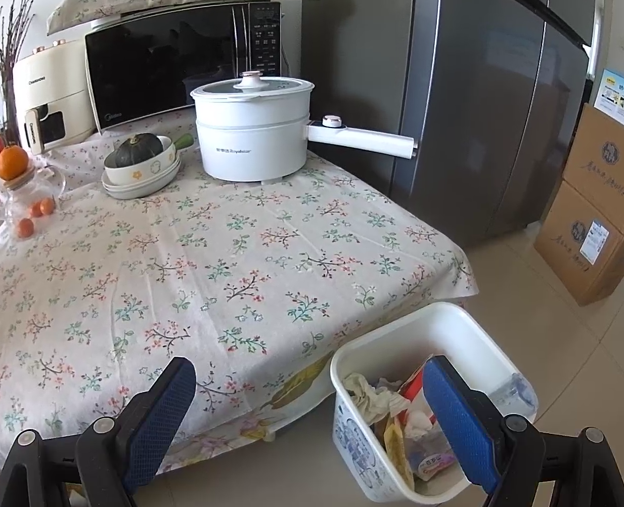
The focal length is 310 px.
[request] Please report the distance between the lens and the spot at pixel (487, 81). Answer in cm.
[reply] It's roughly 52.8 centimetres from the lens.
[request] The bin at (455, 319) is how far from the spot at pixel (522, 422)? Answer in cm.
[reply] Roughly 38.4 centimetres.
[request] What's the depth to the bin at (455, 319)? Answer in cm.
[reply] It's 41.5 centimetres away.
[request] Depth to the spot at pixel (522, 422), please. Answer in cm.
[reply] Around 6.4 centimetres.
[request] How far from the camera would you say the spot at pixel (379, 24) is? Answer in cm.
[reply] Maybe 53.9 centimetres.
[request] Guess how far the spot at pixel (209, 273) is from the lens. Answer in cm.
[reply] Looks like 38.7 centimetres.
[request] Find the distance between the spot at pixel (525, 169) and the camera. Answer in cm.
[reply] 80.2 centimetres.
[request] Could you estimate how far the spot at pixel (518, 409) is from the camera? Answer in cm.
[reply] The depth is 30.8 centimetres.
